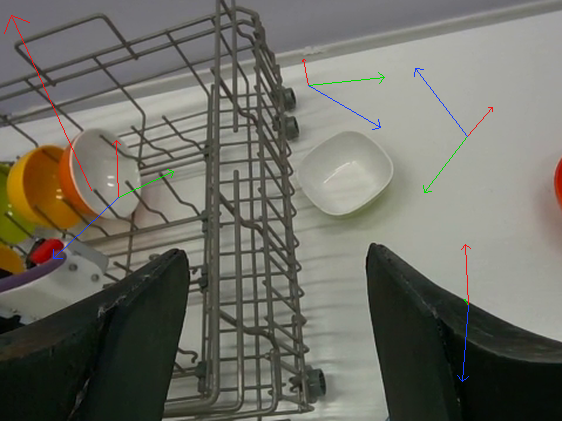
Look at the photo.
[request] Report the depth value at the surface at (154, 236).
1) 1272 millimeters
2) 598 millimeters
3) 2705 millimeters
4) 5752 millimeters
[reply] 2)
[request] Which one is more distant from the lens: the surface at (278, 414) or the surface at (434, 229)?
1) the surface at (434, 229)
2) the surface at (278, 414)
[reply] 1)
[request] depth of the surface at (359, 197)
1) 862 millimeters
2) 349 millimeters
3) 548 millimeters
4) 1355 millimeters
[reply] 3)
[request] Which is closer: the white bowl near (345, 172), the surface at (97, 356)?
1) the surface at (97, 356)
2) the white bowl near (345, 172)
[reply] 1)
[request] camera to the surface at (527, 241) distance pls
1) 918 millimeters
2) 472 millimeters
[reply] 2)
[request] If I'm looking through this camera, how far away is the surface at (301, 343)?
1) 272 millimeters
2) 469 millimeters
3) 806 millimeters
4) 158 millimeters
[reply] 2)
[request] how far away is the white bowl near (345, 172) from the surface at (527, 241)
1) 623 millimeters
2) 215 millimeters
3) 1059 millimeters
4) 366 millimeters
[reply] 2)
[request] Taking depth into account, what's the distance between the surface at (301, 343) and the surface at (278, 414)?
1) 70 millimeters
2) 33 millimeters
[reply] 1)
